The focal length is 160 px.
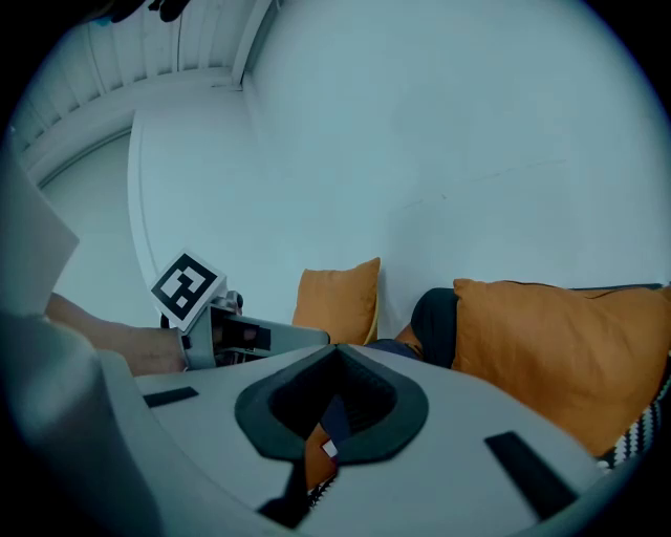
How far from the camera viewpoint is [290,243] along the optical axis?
44.10 inches

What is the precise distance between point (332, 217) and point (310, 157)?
1.100 feet

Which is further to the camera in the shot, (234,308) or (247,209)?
(247,209)

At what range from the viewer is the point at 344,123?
19.78 inches

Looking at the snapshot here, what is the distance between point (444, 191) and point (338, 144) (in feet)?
1.52

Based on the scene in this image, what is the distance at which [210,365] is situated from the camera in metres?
0.10

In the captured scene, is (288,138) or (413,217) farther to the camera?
(288,138)

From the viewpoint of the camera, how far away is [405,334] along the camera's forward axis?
0.51m

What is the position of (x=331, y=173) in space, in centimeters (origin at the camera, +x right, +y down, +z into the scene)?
(-2.3, -41.8, 64.5)

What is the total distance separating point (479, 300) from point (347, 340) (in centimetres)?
43.3

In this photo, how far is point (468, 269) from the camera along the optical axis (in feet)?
1.28

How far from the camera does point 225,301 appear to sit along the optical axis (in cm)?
13.3

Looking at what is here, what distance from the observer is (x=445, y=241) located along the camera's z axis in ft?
1.38

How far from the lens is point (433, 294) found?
47.6cm

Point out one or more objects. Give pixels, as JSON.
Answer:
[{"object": "orange tag", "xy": [318, 458]}]

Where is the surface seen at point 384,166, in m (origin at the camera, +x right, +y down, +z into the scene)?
(0.160, -0.345, 0.474)

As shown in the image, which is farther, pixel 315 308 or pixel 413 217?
pixel 315 308

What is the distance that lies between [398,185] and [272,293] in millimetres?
1023
